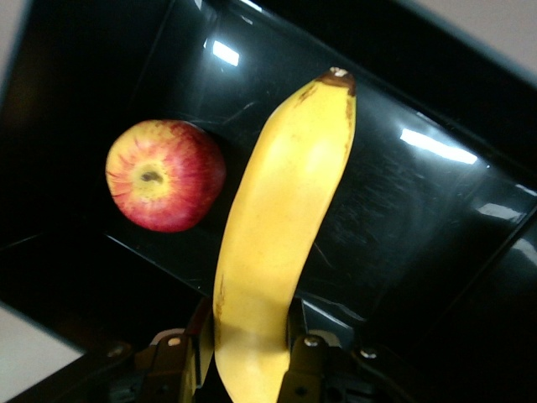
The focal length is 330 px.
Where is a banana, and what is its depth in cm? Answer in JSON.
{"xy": [299, 157], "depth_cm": 10.7}
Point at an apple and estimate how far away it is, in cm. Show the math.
Location: (164, 164)
Edges: (106, 176), (225, 176)
Span in pixels = 225 - 106 = 119 px
True span: about 7.3 cm
Distance = focal length * true span / span in pixels = 330 * 7.3 / 119 = 20.2 cm
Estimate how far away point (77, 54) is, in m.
0.183
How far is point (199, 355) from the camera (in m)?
0.123
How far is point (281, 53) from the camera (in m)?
0.230
